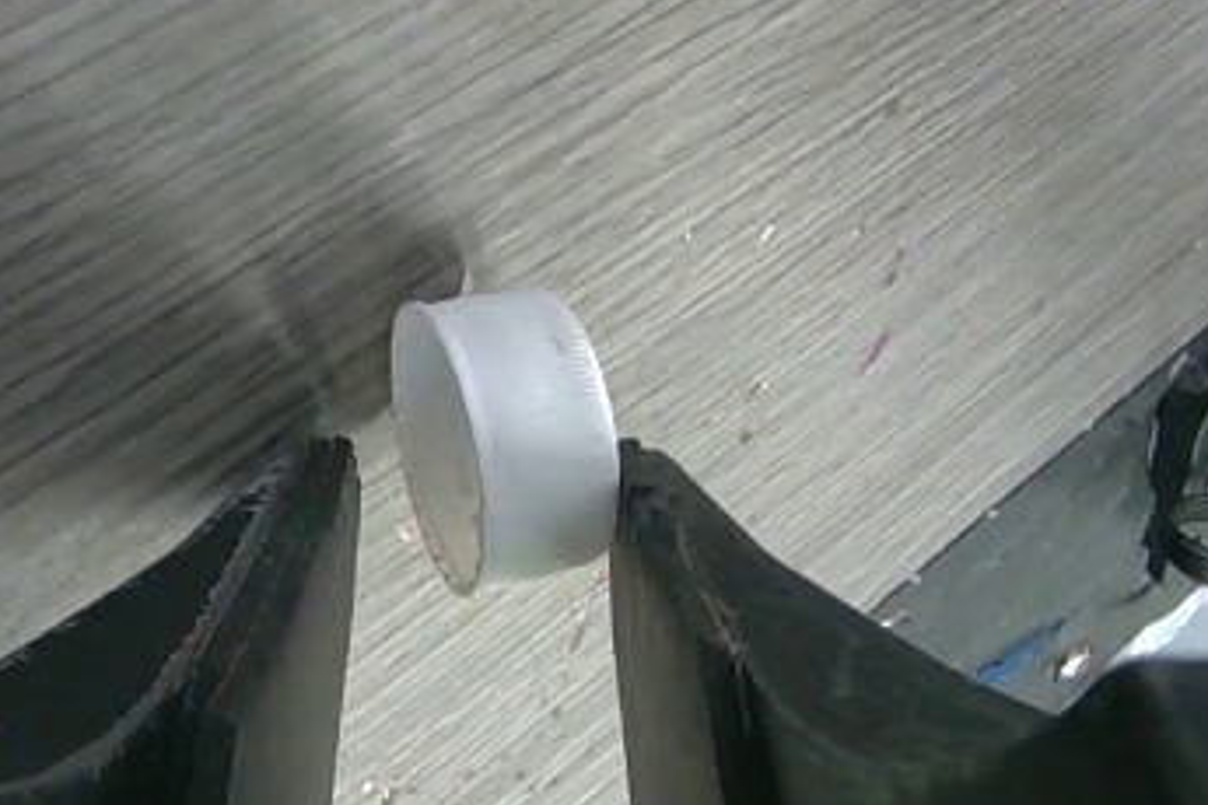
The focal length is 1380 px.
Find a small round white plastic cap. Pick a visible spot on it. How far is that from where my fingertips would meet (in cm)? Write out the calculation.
Where the fingertips would meet: at (473, 466), depth ≈ 14.9 cm
Small round white plastic cap: at (505, 414), depth ≈ 12.9 cm
Forward = object depth − fingertip depth = 12.9 − 14.9 = -2.0 cm
Right of the fingertips ≈ 0.4 cm
Down from the fingertips ≈ -0.7 cm
Straight-line distance = √(forward² + right² + down²) = √((-2.0)² + 0.4² + (-0.7)²) = 2.2 cm
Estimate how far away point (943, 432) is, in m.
0.244
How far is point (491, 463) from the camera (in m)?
0.128
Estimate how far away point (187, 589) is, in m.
0.098
